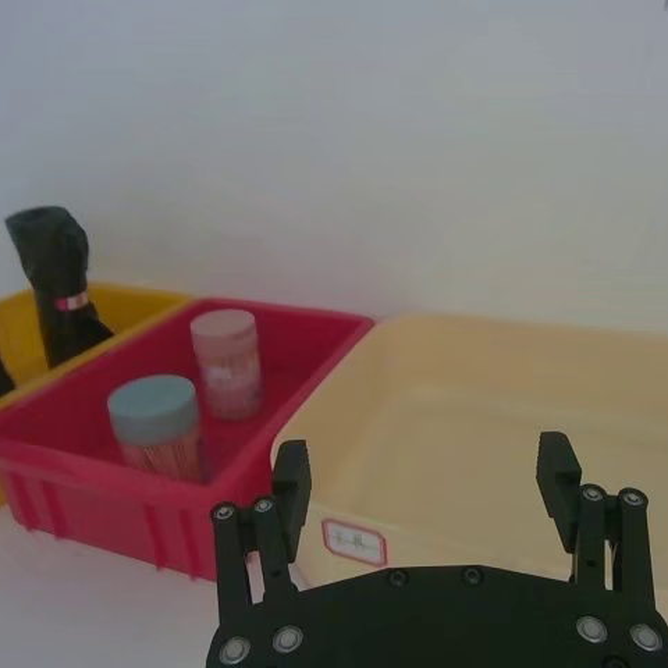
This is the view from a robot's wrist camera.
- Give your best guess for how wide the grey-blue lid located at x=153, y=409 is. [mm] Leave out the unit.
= 48
